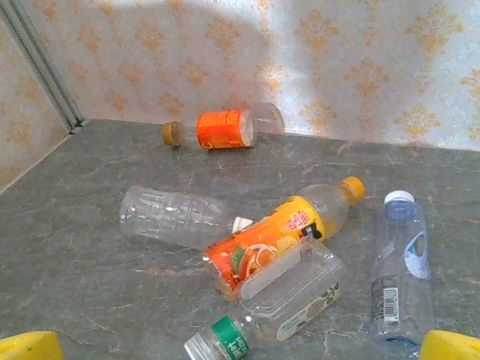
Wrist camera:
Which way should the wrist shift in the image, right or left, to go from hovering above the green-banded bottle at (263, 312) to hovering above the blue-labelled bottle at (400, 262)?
Right

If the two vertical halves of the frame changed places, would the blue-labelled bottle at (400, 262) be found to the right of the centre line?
No

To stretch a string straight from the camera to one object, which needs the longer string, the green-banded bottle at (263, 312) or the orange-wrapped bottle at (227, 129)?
The orange-wrapped bottle

